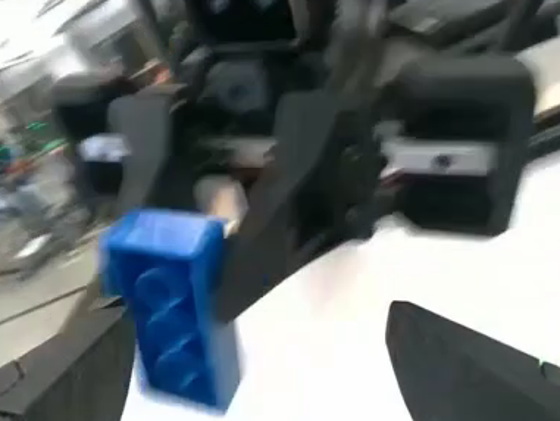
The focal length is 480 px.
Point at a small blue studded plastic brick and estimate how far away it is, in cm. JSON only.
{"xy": [162, 245], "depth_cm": 13.1}
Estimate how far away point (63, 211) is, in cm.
492.9
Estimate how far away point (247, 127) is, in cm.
19.5
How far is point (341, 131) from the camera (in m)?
0.154
